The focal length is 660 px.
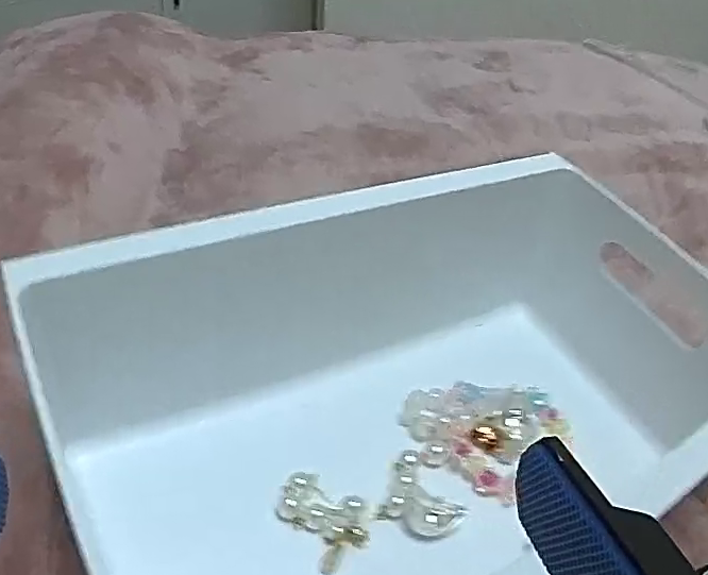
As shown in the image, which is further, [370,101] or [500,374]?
[370,101]

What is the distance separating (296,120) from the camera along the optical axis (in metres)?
0.519

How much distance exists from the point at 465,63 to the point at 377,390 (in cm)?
47.2

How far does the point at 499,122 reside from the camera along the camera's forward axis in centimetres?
55.6

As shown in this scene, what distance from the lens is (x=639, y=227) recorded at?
0.314 metres

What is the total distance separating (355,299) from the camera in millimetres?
308

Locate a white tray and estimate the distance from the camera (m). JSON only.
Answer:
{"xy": [251, 226], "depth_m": 0.252}

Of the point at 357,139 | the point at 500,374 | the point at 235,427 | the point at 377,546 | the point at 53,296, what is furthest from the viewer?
the point at 357,139

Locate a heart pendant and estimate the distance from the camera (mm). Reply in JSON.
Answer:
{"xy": [325, 513], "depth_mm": 268}

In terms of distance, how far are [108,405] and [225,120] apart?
320 mm

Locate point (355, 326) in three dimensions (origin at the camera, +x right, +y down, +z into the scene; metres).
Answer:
(0.001, 0.019, 0.321)

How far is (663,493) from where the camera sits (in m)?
0.182

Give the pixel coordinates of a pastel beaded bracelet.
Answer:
(474, 428)

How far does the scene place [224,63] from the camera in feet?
2.035

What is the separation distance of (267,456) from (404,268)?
0.360ft

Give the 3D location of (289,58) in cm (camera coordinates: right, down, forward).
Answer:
(-6.1, -23.2, 63.4)

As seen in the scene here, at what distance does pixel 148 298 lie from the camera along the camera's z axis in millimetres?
240

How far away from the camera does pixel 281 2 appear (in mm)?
1442

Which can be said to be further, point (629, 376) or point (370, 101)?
point (370, 101)

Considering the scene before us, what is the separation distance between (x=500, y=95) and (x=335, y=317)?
1.293 feet
